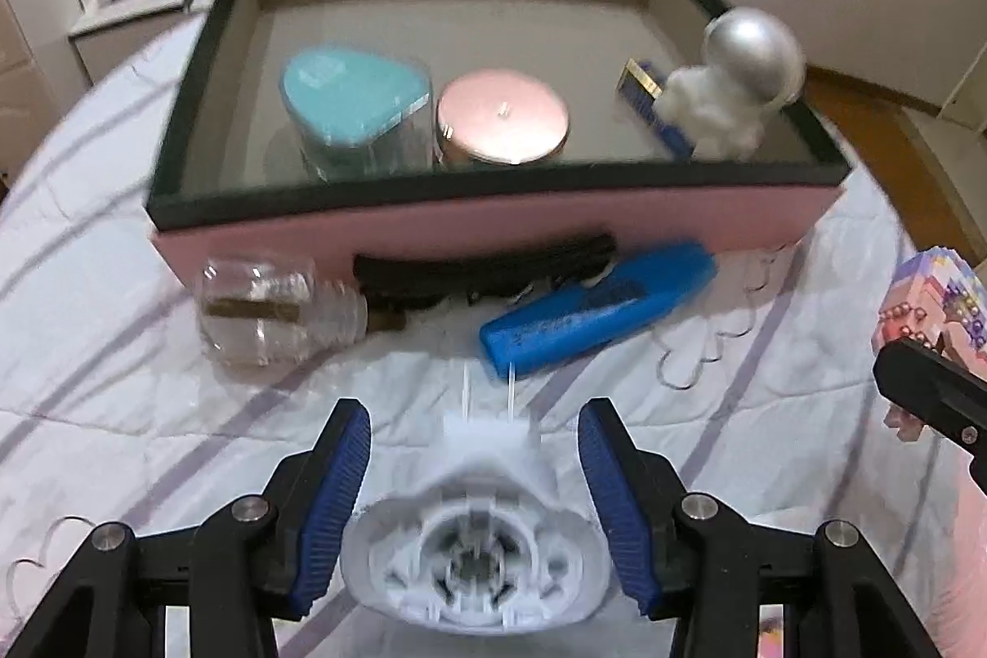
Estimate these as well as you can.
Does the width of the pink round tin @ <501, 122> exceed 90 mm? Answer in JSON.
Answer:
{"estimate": false}
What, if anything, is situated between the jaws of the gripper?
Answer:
A white plastic object with two thin metal prongs is between the jaws.
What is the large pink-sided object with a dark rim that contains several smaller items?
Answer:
An open box or tray
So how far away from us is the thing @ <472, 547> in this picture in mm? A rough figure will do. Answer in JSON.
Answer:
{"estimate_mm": 105}
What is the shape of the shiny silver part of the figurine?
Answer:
Spherical
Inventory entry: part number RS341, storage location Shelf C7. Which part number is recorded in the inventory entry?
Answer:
RS341
